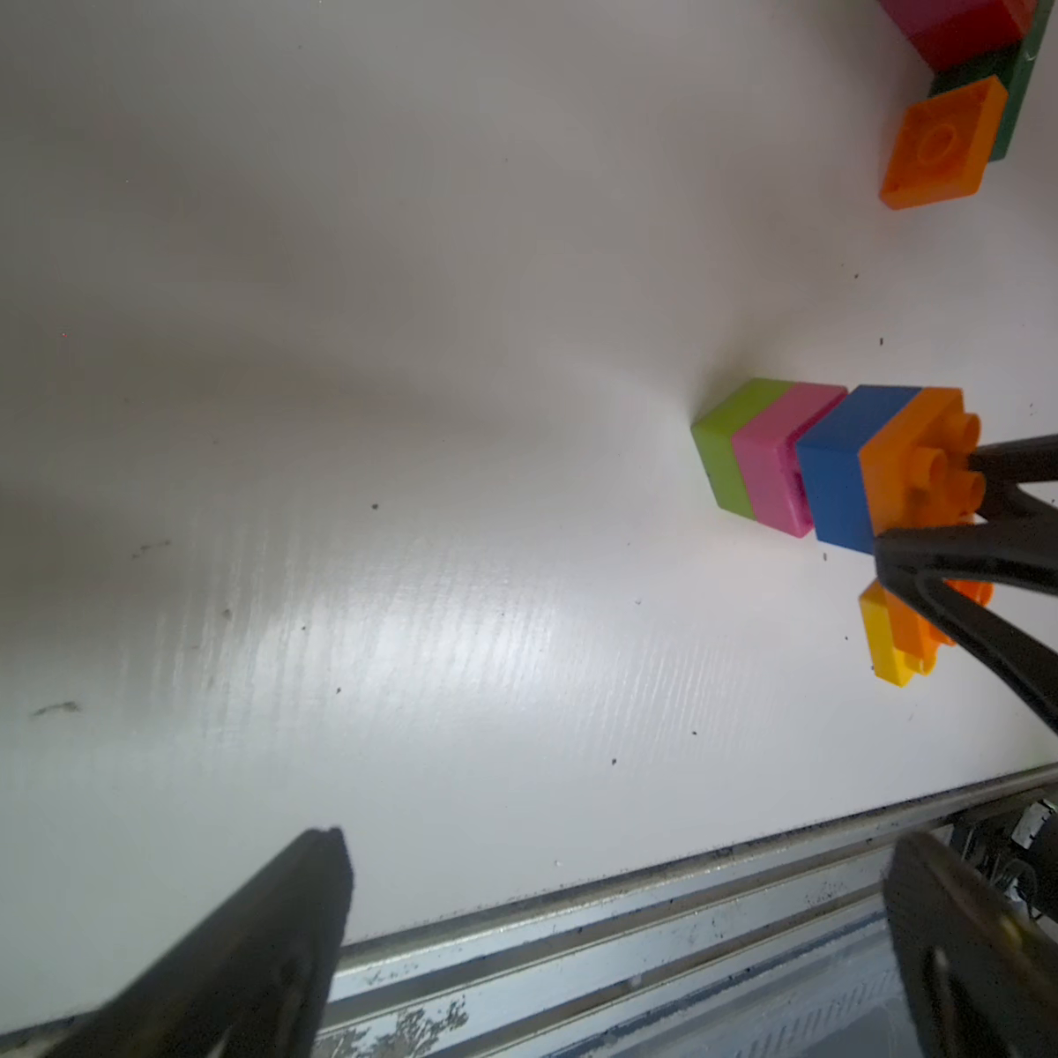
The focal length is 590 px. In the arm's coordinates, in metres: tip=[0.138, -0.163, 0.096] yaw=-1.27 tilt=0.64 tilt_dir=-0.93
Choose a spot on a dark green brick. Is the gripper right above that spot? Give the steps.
Dark green brick: at (1005, 63)
Going straight down, the gripper lands at: (439, 652)
Gap right in the image ≈ 0.190 m
Gap up in the image ≈ 0.161 m
Image right, in the arm's axes = (cos(yaw), sin(yaw)) = (cos(-1.27), sin(-1.27)) = (0.296, -0.955)
Image up, in the arm's axes = (-sin(yaw), cos(yaw)) = (0.955, 0.296)
Move = gap right · image right + gap up · image up = 0.190 · (0.296, -0.955) + 0.161 · (0.955, 0.296) = (0.210, -0.134) m
Target = tip + move = (0.138, -0.163) + (0.210, -0.134) = (0.348, -0.297) m
Distance to move = √(0.210² + (-0.134)²) = 0.249 m
Lined up (within 0.02 m)? 0.249 ≥ 0.02, so no
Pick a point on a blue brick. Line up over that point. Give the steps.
Blue brick: at (829, 450)
Going straight down, the gripper lands at: (439, 652)
Gap right in the image ≈ 0.092 m
Gap up in the image ≈ 0.051 m
Image right, in the arm's axes = (cos(yaw), sin(yaw)) = (cos(-1.27), sin(-1.27)) = (0.296, -0.955)
Image up, in the arm's axes = (-sin(yaw), cos(yaw)) = (0.955, 0.296)
Move = gap right · image right + gap up · image up = 0.092 · (0.296, -0.955) + 0.051 · (0.955, 0.296) = (0.076, -0.073) m
Target = tip + move = (0.138, -0.163) + (0.076, -0.073) = (0.214, -0.236) m
Distance to move = √(0.076² + (-0.073)²) = 0.105 m
Lined up already (within 0.02 m)? 0.105 ≥ 0.02, so no
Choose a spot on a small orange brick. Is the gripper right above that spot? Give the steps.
Small orange brick: at (947, 137)
Going straight down, the gripper lands at: (439, 652)
Gap right in the image ≈ 0.174 m
Gap up in the image ≈ 0.140 m
Image right, in the arm's axes = (cos(yaw), sin(yaw)) = (cos(-1.27), sin(-1.27)) = (0.296, -0.955)
Image up, in the arm's axes = (-sin(yaw), cos(yaw)) = (0.955, 0.296)
Move = gap right · image right + gap up · image up = 0.174 · (0.296, -0.955) + 0.140 · (0.955, 0.296) = (0.185, -0.125) m
Target = tip + move = (0.138, -0.163) + (0.185, -0.125) = (0.323, -0.288) m
Distance to move = √(0.185² + (-0.125)²) = 0.223 m
Lined up (within 0.02 m)? 0.223 ≥ 0.02, so no
